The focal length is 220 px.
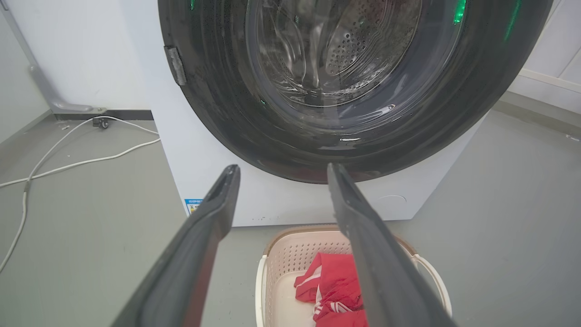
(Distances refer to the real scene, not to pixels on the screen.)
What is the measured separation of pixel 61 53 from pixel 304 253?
1.134 metres

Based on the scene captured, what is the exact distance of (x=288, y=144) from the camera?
1.294ft

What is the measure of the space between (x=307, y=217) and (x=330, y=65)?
14.85 inches

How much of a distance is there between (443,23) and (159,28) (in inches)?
15.54

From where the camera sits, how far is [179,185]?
469 mm

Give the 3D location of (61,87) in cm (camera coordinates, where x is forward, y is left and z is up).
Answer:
(88.5, 94.9, 28.7)

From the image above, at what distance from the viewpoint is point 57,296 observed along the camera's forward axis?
1.501 ft

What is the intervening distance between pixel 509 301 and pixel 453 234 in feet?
0.640

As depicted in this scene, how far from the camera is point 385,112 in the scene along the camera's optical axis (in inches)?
15.82

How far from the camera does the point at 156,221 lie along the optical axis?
24.49 inches

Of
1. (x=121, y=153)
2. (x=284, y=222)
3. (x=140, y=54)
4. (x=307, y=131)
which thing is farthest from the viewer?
(x=121, y=153)

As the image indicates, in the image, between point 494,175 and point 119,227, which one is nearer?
point 119,227

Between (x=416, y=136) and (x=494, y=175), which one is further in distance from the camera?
(x=494, y=175)

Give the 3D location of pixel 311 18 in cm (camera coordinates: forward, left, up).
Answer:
(33.4, -3.4, 20.9)

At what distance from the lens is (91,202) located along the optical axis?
2.159 ft

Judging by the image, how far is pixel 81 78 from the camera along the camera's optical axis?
877mm

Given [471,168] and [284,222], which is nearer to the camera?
[284,222]

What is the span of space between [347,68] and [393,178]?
0.912ft

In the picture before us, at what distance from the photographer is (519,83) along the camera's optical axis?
126.8 centimetres

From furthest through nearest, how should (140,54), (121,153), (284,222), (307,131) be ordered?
(121,153), (284,222), (307,131), (140,54)

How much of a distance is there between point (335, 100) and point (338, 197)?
0.365 m

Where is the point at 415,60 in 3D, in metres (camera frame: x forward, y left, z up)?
(0.368, -0.212, 0.162)

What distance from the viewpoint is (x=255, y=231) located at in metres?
0.614
